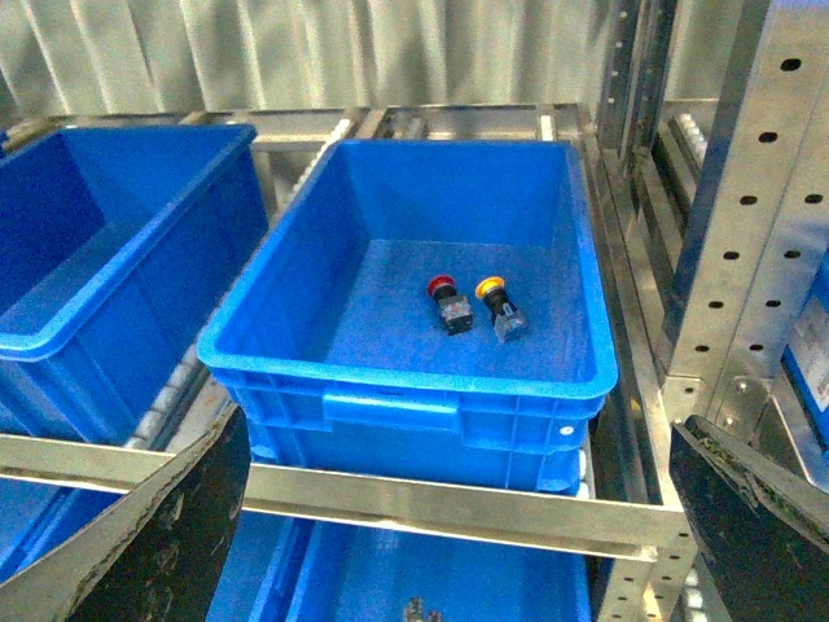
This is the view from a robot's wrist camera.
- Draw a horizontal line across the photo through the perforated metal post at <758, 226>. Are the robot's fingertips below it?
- Yes.
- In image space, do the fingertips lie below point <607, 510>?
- No.
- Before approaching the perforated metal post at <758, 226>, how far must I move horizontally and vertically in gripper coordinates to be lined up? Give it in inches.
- Move 9in right and 2in down.
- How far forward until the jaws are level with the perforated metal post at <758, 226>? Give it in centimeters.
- 27cm ahead.
